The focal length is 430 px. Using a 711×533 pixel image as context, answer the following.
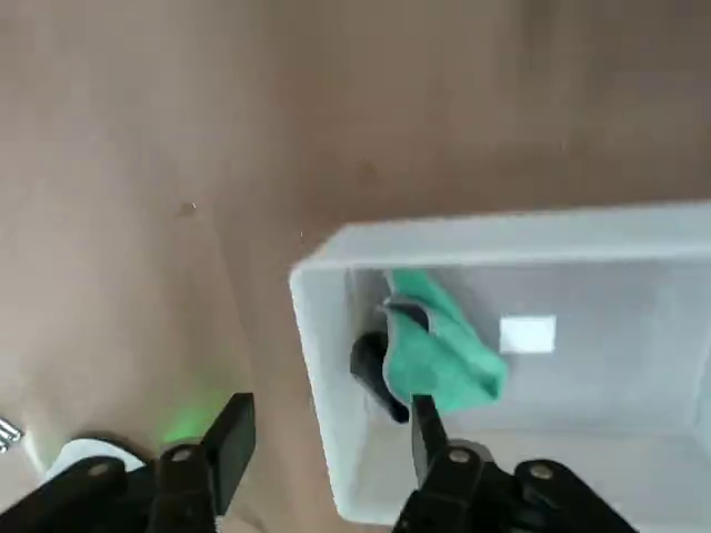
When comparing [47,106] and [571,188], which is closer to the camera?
[571,188]

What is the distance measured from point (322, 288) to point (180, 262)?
0.171 m

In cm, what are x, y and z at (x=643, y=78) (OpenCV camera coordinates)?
(18.8, -12.8, 28.0)

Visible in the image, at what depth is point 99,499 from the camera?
0.094 metres

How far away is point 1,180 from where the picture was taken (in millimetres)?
400

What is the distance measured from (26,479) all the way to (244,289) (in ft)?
1.709

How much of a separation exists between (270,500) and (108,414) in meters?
0.229

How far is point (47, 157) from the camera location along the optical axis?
38.1 centimetres

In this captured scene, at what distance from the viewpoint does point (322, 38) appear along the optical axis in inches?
11.89

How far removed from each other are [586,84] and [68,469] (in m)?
0.338

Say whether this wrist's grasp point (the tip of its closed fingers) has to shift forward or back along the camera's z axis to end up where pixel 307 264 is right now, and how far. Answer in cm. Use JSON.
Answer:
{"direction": "forward", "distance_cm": 11.7}

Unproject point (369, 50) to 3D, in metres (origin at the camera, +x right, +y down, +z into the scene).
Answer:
(0.008, -0.156, 0.301)

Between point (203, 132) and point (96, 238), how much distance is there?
0.164m

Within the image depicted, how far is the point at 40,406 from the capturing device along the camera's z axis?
0.545 meters

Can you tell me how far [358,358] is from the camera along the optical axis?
37.2 cm

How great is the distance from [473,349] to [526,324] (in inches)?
2.03

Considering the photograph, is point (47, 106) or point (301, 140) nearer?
point (301, 140)

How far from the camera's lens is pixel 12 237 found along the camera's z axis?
428 millimetres

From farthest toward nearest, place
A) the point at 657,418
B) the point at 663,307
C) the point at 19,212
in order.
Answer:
the point at 19,212 > the point at 657,418 > the point at 663,307

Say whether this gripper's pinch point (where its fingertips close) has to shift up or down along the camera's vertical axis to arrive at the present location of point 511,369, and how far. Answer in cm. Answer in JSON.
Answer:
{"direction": "down", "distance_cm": 3.7}

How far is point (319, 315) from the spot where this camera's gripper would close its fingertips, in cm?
15.3

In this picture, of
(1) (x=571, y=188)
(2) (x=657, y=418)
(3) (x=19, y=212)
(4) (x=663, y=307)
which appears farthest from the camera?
(3) (x=19, y=212)

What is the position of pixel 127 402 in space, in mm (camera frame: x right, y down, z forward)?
(-276, 156, 512)

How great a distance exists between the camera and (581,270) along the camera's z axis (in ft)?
1.114

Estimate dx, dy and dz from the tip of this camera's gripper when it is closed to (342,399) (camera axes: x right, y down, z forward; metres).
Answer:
(-0.004, 0.054, 0.199)

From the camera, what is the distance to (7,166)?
0.392 metres

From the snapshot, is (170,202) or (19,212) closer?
(170,202)
